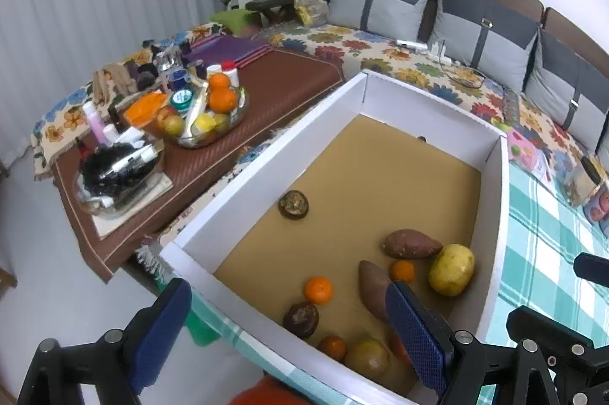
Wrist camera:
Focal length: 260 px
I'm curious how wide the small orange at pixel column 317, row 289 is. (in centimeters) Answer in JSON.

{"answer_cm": 3}

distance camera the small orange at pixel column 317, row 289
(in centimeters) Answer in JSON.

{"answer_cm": 29}

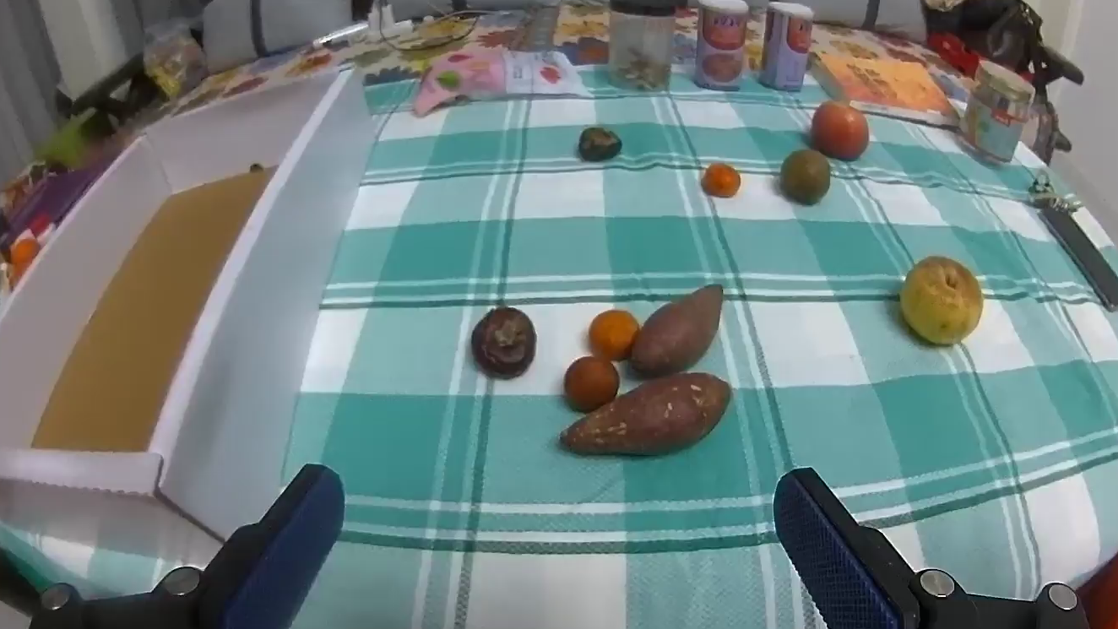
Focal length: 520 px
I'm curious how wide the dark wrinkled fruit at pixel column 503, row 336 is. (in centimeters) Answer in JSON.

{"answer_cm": 4}

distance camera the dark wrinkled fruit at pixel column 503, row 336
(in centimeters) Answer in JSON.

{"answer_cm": 32}

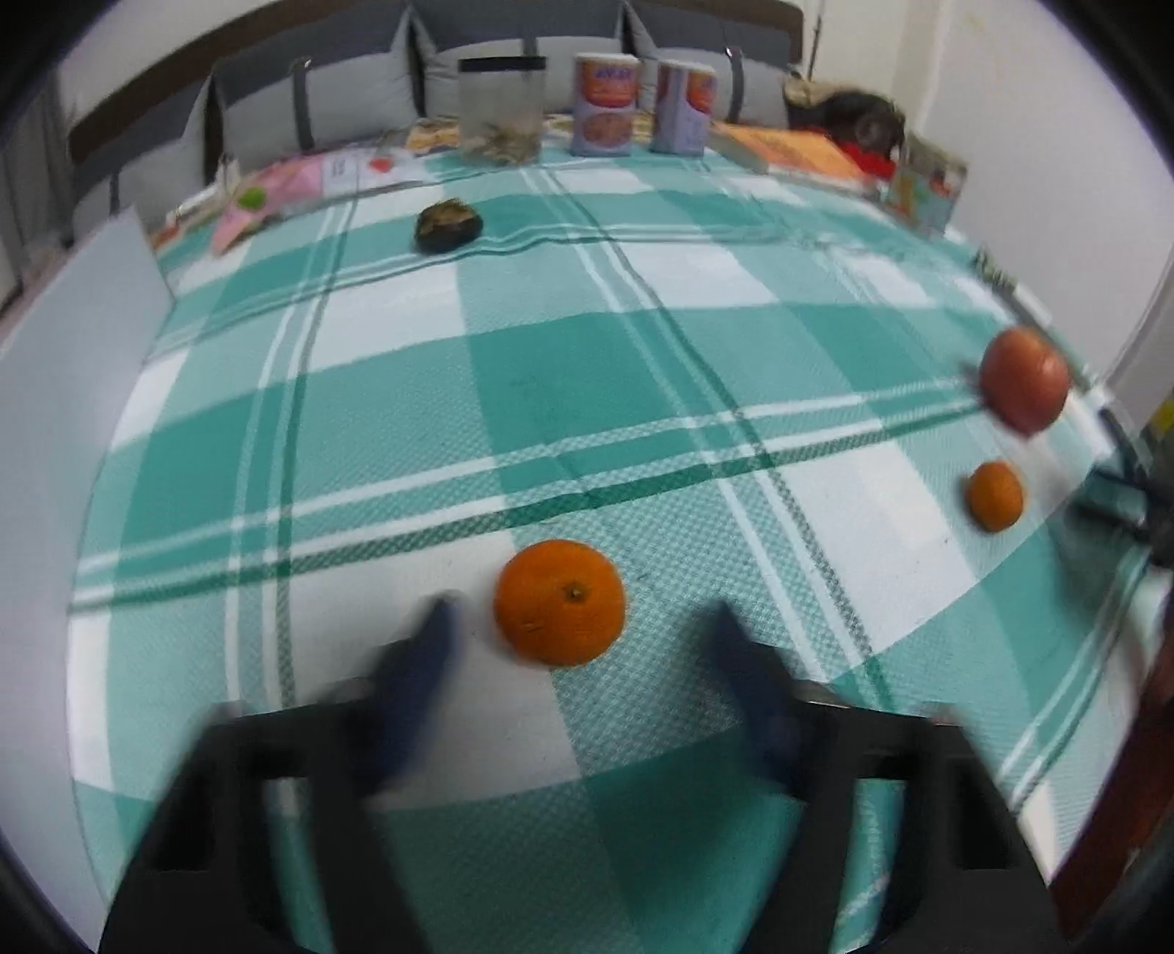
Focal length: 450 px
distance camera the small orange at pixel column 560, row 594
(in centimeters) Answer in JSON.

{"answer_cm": 10}

